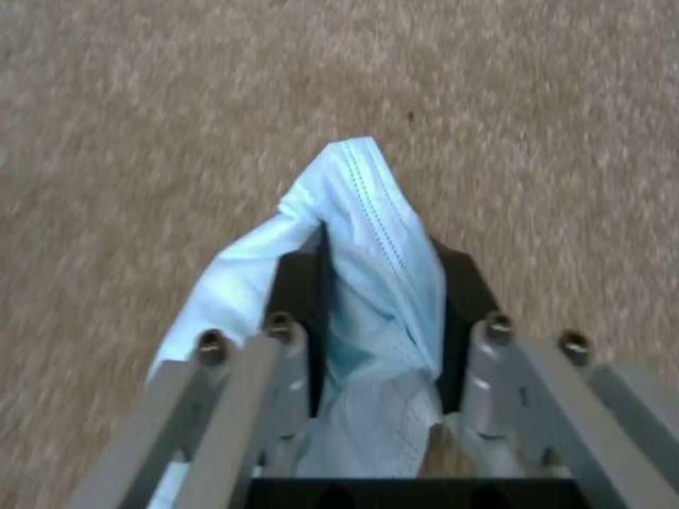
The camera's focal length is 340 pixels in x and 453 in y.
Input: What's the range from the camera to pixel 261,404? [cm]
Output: 6.3 cm.
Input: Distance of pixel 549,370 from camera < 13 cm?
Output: Yes.
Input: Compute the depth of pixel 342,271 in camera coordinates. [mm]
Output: 111 mm.
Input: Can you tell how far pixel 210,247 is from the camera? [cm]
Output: 13.1 cm.
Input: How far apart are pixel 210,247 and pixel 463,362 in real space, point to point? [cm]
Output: 9.5 cm.
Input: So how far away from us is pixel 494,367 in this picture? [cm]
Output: 7.8 cm.
